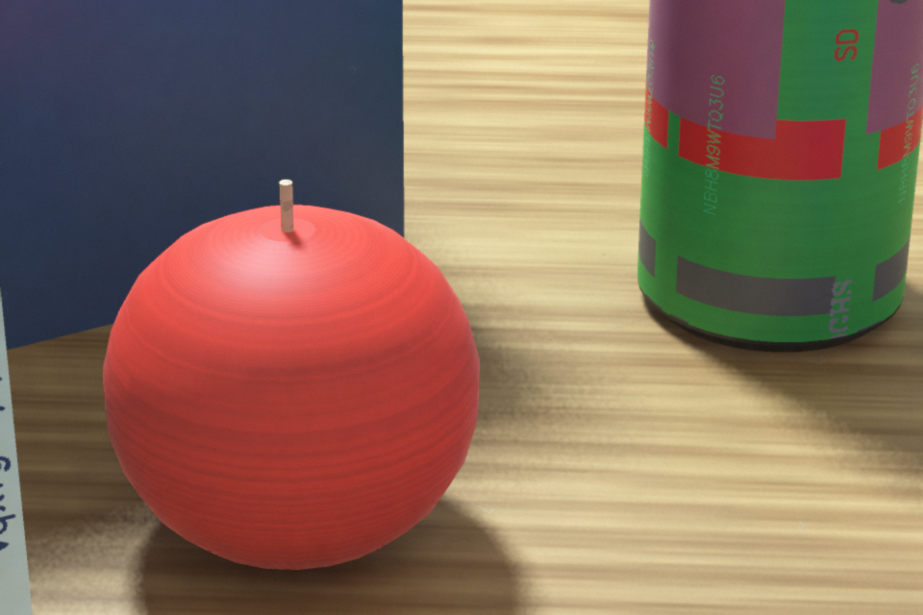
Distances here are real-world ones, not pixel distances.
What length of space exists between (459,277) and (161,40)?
3.97 inches

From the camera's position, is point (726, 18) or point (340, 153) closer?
point (726, 18)

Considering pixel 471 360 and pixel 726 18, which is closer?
pixel 471 360

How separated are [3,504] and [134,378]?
61mm

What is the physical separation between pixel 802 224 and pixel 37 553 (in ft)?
0.62

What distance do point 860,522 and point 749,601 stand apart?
0.04m

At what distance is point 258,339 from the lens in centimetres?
43.3

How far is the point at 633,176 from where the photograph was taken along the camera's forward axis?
25.37 inches

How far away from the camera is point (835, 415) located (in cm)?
52.9

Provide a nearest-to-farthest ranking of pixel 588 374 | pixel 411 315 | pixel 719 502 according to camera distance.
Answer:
pixel 411 315
pixel 719 502
pixel 588 374

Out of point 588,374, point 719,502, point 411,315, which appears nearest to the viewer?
point 411,315

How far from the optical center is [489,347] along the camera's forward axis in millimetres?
556

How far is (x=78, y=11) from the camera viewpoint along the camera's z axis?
1.729 feet

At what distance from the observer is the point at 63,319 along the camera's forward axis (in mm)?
559

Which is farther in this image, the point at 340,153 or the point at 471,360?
the point at 340,153

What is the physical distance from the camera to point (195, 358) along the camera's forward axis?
1.429 feet

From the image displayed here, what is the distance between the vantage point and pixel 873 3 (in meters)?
0.51

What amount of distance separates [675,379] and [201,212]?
0.12 metres

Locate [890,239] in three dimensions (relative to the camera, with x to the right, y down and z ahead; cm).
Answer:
(10.2, -1.6, 54.8)

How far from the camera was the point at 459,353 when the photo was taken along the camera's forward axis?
0.45m

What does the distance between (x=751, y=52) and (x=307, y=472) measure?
15.3 cm

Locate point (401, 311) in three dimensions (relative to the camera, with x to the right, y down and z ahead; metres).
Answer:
(-0.012, 0.001, 0.444)

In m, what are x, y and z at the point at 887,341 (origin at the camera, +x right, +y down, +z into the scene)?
(0.103, 0.008, 0.560)
